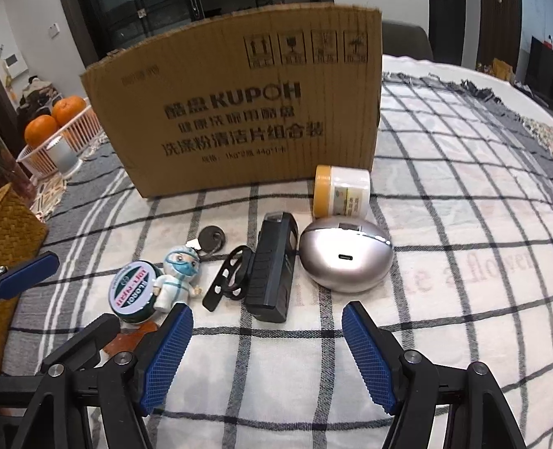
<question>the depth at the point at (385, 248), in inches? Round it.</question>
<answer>6 in</answer>
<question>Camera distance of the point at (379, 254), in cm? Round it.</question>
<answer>14 cm</answer>
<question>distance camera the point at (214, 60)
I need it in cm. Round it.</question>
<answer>14 cm</answer>
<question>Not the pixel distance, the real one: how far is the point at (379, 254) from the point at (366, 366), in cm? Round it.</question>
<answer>8 cm</answer>
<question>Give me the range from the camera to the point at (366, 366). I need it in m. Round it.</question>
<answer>0.08 m</answer>
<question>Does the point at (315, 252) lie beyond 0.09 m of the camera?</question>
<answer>Yes</answer>
